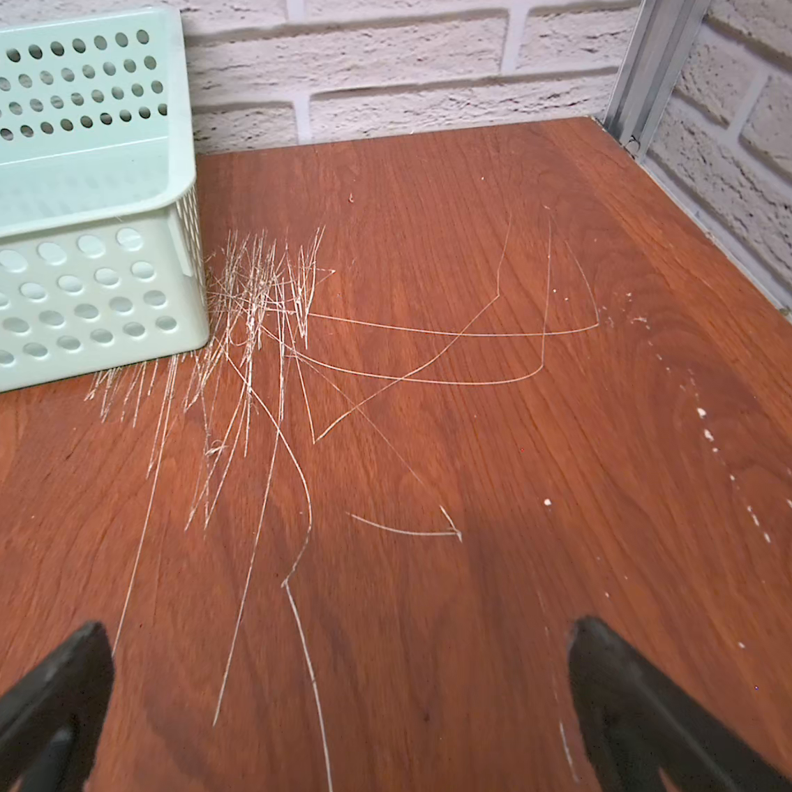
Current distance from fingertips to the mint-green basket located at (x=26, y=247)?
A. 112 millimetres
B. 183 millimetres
B
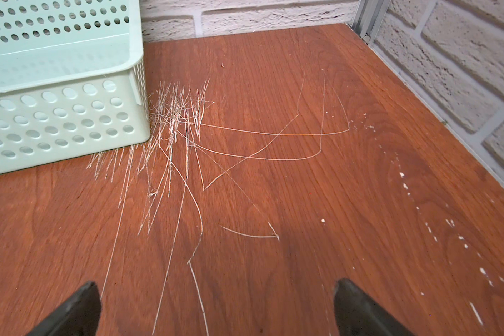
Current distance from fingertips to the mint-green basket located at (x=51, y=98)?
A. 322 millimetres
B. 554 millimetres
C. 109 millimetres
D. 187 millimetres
D
